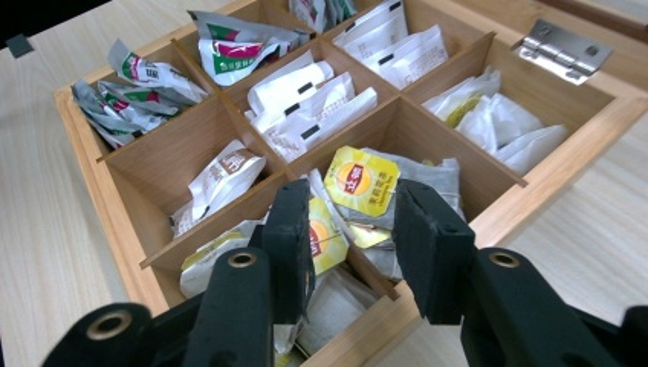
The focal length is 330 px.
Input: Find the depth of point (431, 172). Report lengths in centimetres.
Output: 15.1 centimetres
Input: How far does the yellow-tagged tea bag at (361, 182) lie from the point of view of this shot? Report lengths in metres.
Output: 0.156 metres
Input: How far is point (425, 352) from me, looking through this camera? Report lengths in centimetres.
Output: 17.0 centimetres
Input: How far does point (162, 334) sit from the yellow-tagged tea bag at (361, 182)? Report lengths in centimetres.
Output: 11.0 centimetres
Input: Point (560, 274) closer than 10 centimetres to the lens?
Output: No
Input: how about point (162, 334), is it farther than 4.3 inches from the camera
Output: No
